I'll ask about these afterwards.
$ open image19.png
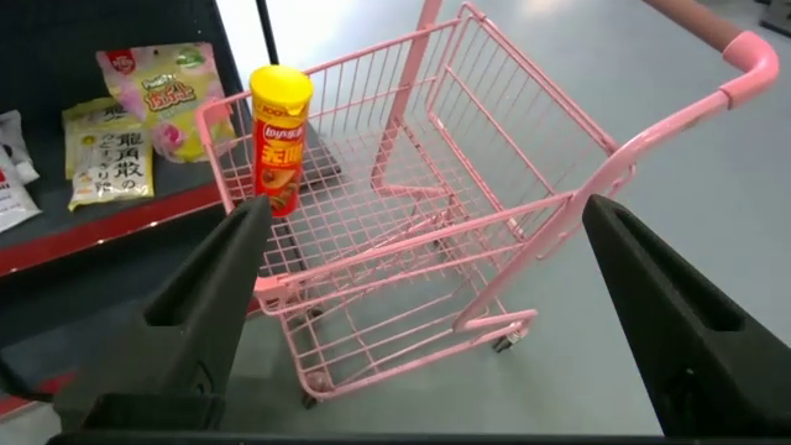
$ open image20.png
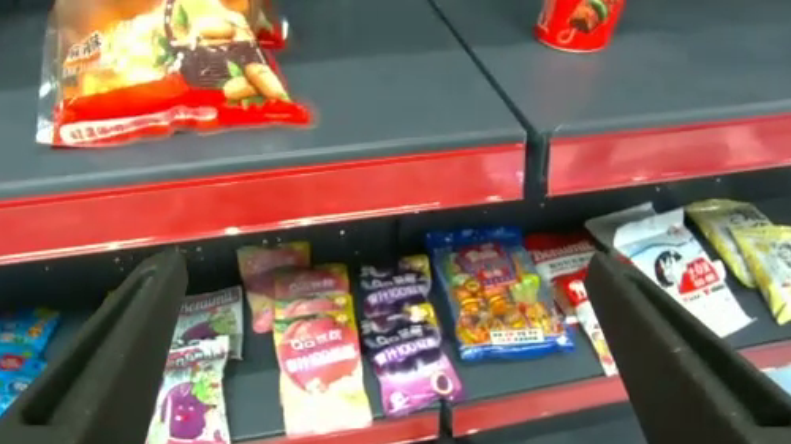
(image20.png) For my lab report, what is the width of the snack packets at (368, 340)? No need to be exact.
About 0.11 meters.
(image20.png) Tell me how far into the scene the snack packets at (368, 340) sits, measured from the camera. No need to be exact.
Around 0.74 meters.
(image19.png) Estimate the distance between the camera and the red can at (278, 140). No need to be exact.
Somewhere near 0.48 meters.
